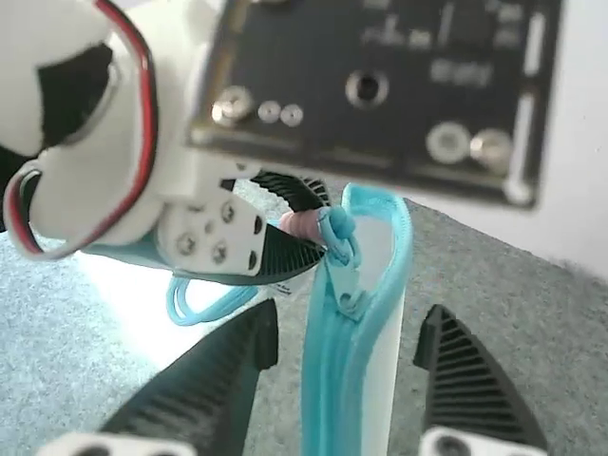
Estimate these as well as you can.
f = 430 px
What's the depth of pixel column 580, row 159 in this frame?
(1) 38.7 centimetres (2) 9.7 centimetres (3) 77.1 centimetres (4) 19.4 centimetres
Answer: 1
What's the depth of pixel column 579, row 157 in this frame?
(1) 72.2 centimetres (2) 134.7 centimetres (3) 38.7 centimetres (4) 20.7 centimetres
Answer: 3
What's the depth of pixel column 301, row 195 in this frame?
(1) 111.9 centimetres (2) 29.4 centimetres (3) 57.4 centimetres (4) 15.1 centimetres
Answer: 4
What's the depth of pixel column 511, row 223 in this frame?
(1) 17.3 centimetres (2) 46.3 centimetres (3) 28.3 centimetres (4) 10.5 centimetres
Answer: 2
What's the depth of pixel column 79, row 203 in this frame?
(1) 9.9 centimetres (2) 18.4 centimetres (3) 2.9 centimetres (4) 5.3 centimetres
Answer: 1
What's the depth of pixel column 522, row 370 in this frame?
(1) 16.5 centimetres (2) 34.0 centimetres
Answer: 2
